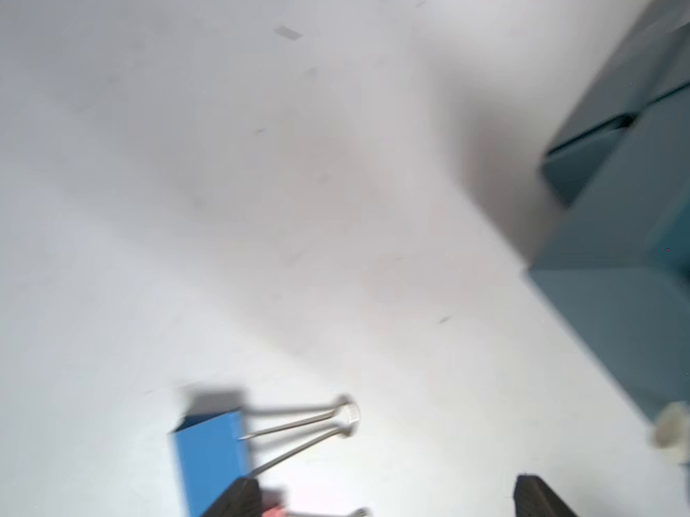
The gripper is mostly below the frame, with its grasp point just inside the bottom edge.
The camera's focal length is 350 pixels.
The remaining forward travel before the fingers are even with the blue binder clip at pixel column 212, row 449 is 63 mm.
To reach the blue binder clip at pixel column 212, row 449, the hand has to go left.
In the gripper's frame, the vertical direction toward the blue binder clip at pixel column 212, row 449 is down.
